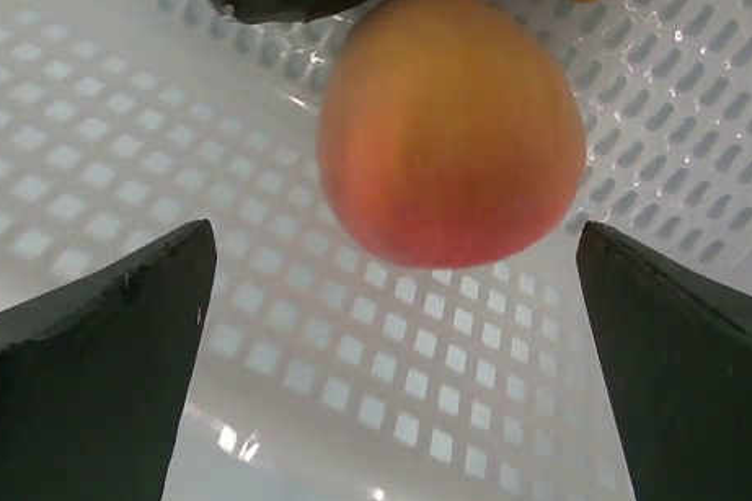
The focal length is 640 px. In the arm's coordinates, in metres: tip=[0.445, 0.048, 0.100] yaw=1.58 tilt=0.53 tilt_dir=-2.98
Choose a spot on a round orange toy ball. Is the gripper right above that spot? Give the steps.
Round orange toy ball: pixel (452, 134)
Going straight down, the gripper lands at: (397, 223)
Error right in the picture ~ 0.012 m
Error up in the picture ~ 0.022 m
Picture right, in the arm's axes = (cos(yaw), sin(yaw)) = (cos(1.58), sin(1.58)) = (-0.009, 1.000)
Picture up, in the arm's axes = (-sin(yaw), cos(yaw)) = (-1.000, -0.009)
Move = error right * picture right + error up * picture up = 0.012 * (-0.009, 1.000) + 0.022 * (-1.000, -0.009) = (-0.022, 0.012) m
Target = tip + move = (0.445, 0.048) + (-0.022, 0.012) = (0.423, 0.060) m
Distance to move = sqrt((-0.022)**2 + 0.012**2) = 0.025 m
Lined up (within 0.02 m)? 0.025 >= 0.02, so no
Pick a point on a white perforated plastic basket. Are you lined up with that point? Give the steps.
White perforated plastic basket: pixel (69, 106)
Going straight down, the gripper lands at: (397, 223)
Error right in the picture ~ -0.096 m
Error up in the picture ~ 0.020 m
Picture right, in the arm's axes = (cos(yaw), sin(yaw)) = (cos(1.58), sin(1.58)) = (-0.009, 1.000)
Picture up, in the arm's axes = (-sin(yaw), cos(yaw)) = (-1.000, -0.009)
Move = error right * picture right + error up * picture up = -0.096 * (-0.009, 1.000) + 0.020 * (-1.000, -0.009) = (-0.019, -0.096) m
Target = tip + move = (0.445, 0.048) + (-0.019, -0.096) = (0.426, -0.048) m
Distance to move = sqrt((-0.019)**2 + (-0.096)**2) = 0.098 m
Lined up (within 0.02 m)? 0.098 >= 0.02, so no
